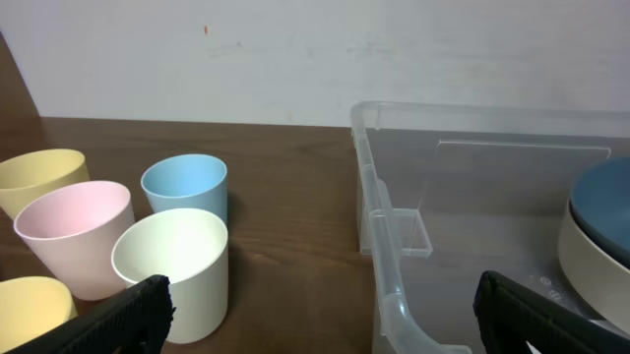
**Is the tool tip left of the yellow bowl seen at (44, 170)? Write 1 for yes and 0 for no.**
0

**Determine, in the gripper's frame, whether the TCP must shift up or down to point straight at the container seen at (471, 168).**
down

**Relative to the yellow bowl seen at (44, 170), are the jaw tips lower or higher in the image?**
lower

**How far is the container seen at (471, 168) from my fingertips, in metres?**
0.314

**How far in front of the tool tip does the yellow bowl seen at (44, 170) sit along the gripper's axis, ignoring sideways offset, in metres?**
0.225

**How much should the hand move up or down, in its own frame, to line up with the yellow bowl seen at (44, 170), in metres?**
down by 0.065

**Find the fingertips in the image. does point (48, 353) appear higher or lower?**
lower

